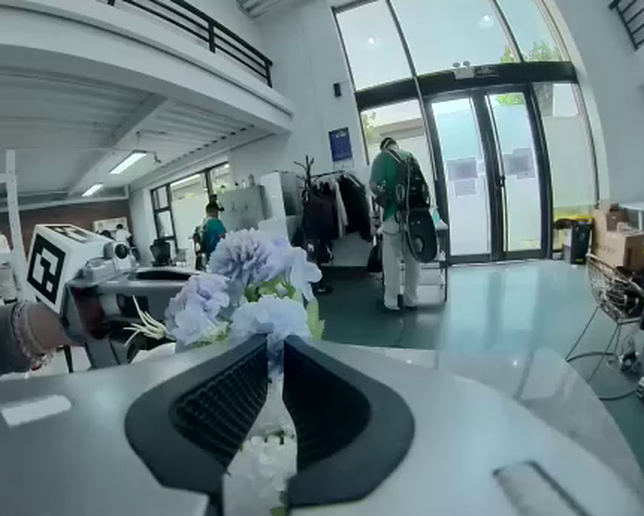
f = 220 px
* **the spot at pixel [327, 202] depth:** 2.56 meters
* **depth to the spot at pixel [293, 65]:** 2.79 meters
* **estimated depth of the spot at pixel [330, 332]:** 2.06 meters
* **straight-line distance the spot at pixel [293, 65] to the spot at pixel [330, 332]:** 3.78 meters
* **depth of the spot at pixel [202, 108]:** 2.20 meters
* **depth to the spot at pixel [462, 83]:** 2.37 meters
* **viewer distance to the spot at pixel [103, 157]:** 2.19 meters
